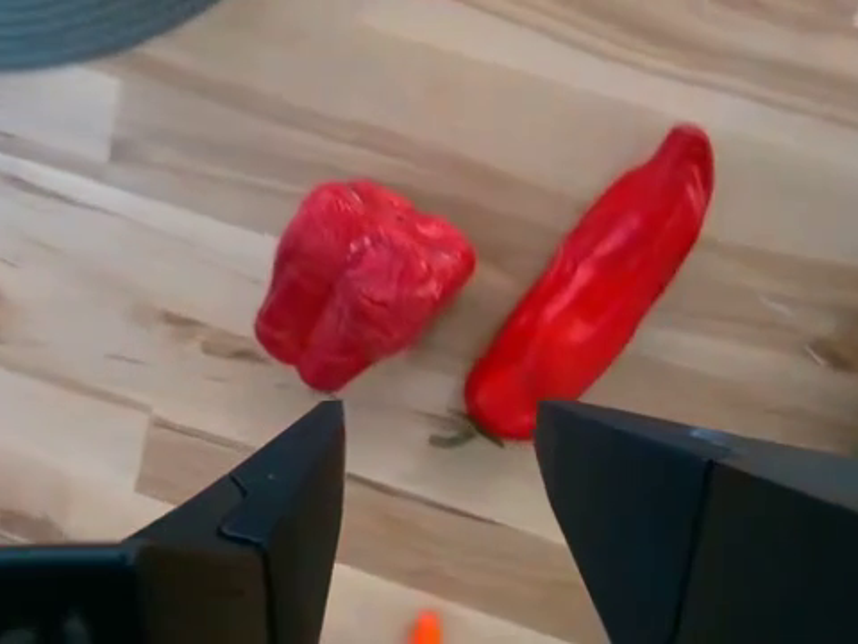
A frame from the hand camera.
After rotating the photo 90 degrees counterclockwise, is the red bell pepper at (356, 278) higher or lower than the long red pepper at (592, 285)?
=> lower
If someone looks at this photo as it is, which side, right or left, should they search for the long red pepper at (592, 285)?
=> right
